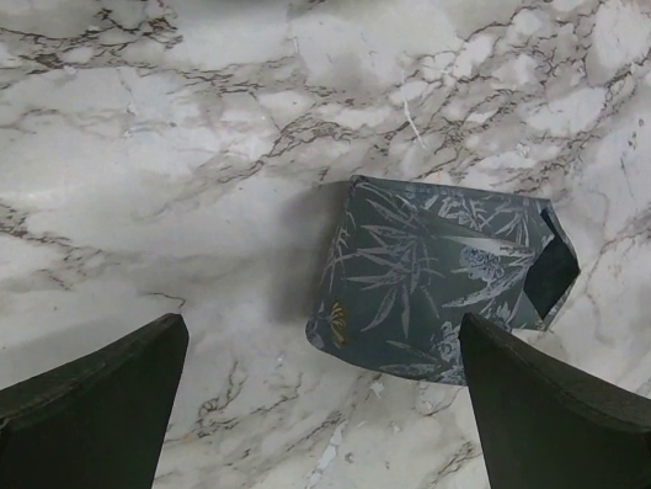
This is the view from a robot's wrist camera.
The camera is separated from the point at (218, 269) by 204 millimeters.
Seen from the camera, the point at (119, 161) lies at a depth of 186 millimeters.
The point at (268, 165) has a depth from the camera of 212 millimeters.
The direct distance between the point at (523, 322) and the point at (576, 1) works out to 199 millimeters.
